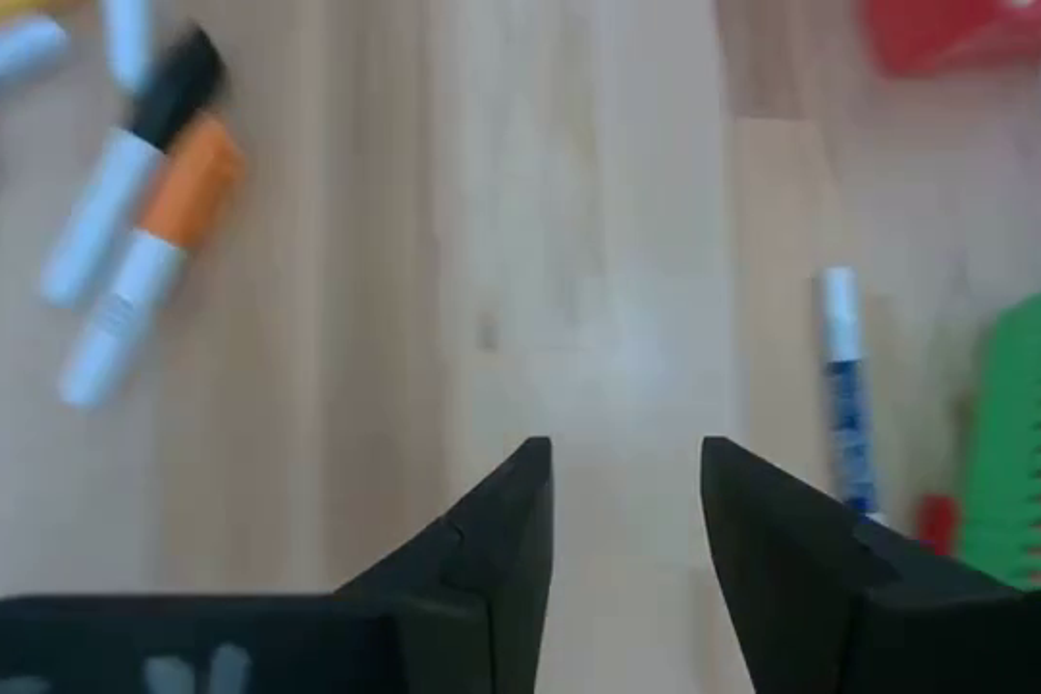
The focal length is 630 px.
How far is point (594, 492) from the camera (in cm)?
19.2
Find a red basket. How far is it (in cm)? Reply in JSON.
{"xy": [932, 35], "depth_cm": 19.6}
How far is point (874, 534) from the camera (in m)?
0.069
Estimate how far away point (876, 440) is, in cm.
20.8
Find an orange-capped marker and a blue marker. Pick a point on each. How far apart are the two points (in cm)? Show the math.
Orange-capped marker: pixel (203, 174), depth: about 17.5 cm
Blue marker: pixel (841, 297), depth: about 20.6 cm
Difference in the image plane: about 19.6 cm
Depth difference = 20.6 - 17.5 = 3.1 cm
Total distance = sqrt(difference in the image plane^2 + depth difference^2) = sqrt(19.6^2 + 3.1^2) = 19.8 cm
